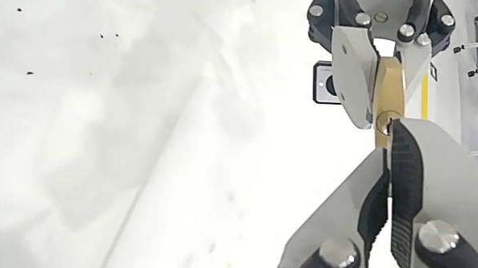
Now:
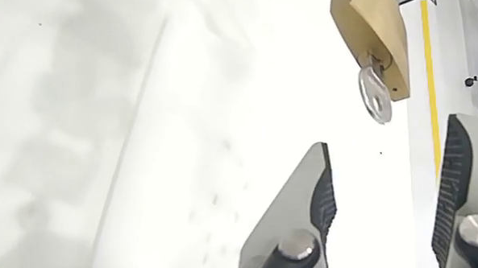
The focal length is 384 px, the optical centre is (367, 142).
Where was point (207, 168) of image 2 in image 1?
[209, 217]
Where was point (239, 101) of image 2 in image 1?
[247, 158]
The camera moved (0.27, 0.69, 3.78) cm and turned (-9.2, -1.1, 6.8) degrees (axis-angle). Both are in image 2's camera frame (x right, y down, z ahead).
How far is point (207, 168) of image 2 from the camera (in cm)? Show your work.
In image 1: (209, 217)
Lens distortion: small
Without the rotation = (209, 217) rotated by (9.2, 1.1, -6.8) degrees = (227, 171)
Parallax in x = 227 - 207 = 20 px
Pixels from centre = 227 - 367 = -140 px
Depth = (focal length × move right - pixels from centre × move ahead) / parallax = (384 × 0.27 - (-140) × 3.78) / 20 = (103.68 - (-529.2)) / 20 = 632.88 / 20 = 31.6 cm
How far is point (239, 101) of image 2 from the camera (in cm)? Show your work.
In image 1: (247, 158)
Lens distortion: small
Without the rotation = (247, 158) rotated by (9.2, 1.1, -6.8) degrees = (254, 110)
Parallax in x = 254 - 239 = 15 px
Pixels from centre = 254 - 367 = -113 px
Depth = (focal length × move right - pixels from centre × move ahead) / parallax = (384 × 0.27 - (-113) × 3.78) / 15 = (103.68 - (-427.14)) / 15 = 530.82 / 15 = 35.4 cm
